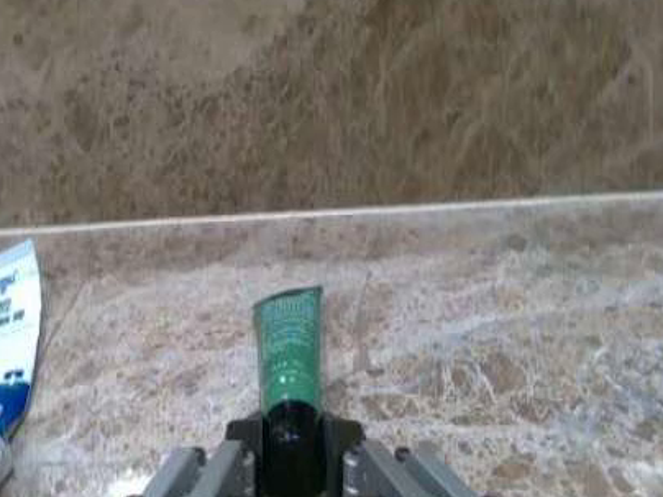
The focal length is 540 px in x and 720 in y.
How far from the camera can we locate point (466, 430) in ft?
0.76

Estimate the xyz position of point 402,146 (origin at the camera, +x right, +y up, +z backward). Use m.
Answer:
(0.044, 0.048, -0.349)

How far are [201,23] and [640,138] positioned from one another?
28.1cm

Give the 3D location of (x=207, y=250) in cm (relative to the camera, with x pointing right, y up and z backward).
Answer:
(-7.7, -0.1, -32.4)

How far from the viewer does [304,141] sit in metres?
0.34

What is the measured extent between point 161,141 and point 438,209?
7.18 inches

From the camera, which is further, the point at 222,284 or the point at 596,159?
the point at 596,159

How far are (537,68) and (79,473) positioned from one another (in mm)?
304

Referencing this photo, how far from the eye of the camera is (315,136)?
1.116 feet

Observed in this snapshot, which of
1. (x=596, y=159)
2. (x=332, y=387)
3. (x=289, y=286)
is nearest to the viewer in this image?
(x=332, y=387)

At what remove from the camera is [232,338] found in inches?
10.53

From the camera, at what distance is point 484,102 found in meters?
0.35

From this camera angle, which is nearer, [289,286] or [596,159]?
[289,286]

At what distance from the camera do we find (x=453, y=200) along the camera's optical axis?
36.5 cm

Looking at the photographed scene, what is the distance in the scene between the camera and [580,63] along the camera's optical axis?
0.34m

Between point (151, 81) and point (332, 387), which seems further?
point (151, 81)

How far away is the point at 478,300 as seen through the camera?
0.968 feet

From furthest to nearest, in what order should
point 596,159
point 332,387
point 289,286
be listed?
1. point 596,159
2. point 289,286
3. point 332,387

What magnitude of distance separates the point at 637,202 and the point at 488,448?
0.22m

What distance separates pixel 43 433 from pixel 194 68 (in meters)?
0.18

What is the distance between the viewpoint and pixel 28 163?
1.056 ft

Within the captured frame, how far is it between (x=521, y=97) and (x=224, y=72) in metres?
0.18

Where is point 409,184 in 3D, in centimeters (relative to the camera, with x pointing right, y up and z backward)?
(4.9, 3.1, -35.8)
